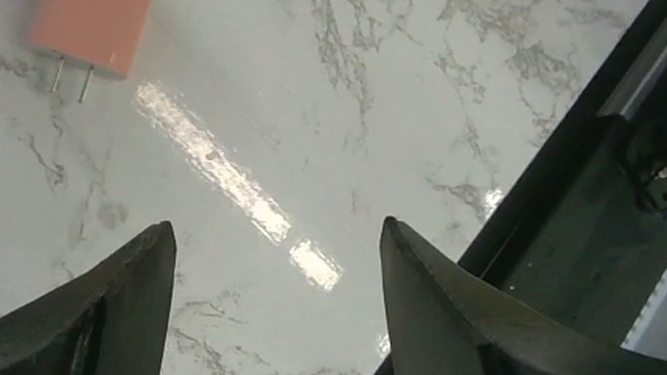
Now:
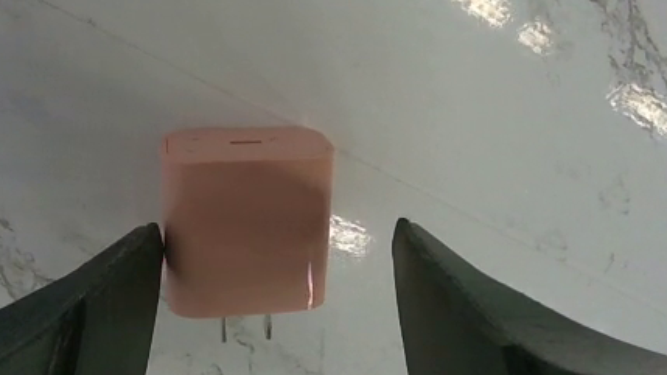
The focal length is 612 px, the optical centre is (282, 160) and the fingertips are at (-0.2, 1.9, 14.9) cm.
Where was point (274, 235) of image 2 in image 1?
[112, 17]
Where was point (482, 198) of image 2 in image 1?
[234, 86]
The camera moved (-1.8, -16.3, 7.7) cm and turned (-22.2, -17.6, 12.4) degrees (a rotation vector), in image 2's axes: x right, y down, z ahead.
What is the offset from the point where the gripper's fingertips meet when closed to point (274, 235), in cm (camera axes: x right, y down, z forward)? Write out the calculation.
Same point in image 1: (112, 17)
Lens distortion: small
Corrected for the turn = (112, 17) rotated by (22.2, 17.6, -12.4) degrees = (235, -231)
Disparity in y = -231 − 235 = -466 px
Pixels from centre = -231 − 160 = -391 px
Depth = (focal length × move down − pixels from centre × move ahead) / disparity = (612 × (-16.3) − (-391) × 7.7) / (-466) = (-9975.6 − (-3010.7)) / (-466) = -6964.9 / (-466) = 14.9 cm
Right of the camera = (x − centre x) × depth / focal length = (274 − 282) × 14.9 / 612 = -0.2 cm
Down from the camera = (y − centre y) × depth / focal length = (235 − 160) × 14.9 / 612 = 1.8 cm
From the fingertips = (right, down, depth) − fingertips = (-0.2, 1.8, 14.9) − (-0.2, 1.9, 14.9) = (0.0, -0.1, 0.0) cm
Between the fingers? yes
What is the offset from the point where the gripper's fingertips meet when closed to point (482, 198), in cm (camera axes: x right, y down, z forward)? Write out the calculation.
Same point in image 1: (234, 86)
Lens distortion: small
Corrected for the turn = (234, 86) rotated by (22.2, 17.6, -12.4) degrees = (386, -193)
Disparity in y = -193 − 198 = -391 px
Pixels from centre = -193 − 160 = -353 px
Depth = (focal length × move down − pixels from centre × move ahead) / disparity = (612 × (-16.3) − (-353) × 7.7) / (-391) = (-9975.6 − (-2718.1)) / (-391) = -7257.5 / (-391) = 18.6 cm
Right of the camera = (x − centre x) × depth / focal length = (482 − 282) × 18.6 / 612 = 6.1 cm
Down from the camera = (y − centre y) × depth / focal length = (198 − 160) × 18.6 / 612 = 1.2 cm
From the fingertips = (right, down, depth) − fingertips = (6.1, 1.2, 18.6) − (-0.2, 1.9, 14.9) = (6.3, -0.7, 3.7) cm
Between the fingers? no
